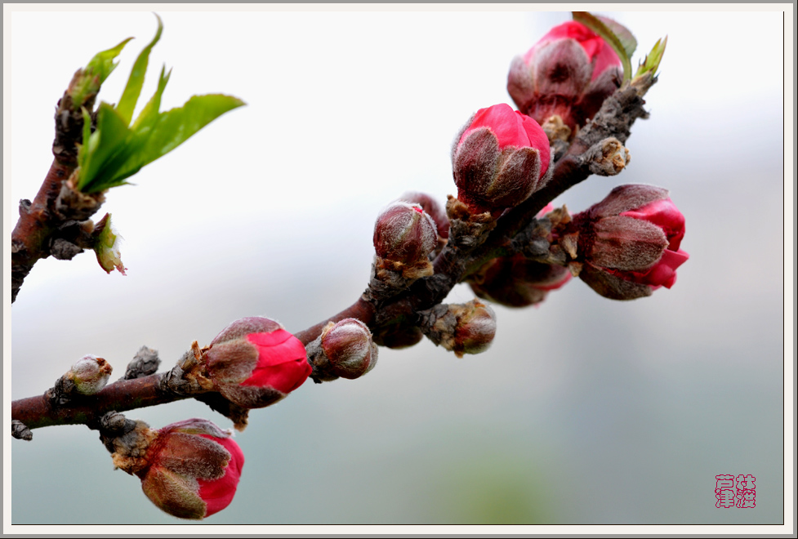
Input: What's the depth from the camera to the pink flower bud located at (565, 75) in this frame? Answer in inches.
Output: 4.1 inches
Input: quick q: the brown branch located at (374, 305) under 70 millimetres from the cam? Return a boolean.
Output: false
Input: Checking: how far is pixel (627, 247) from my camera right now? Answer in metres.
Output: 0.094 metres
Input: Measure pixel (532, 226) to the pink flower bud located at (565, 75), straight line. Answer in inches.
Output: 0.7 inches
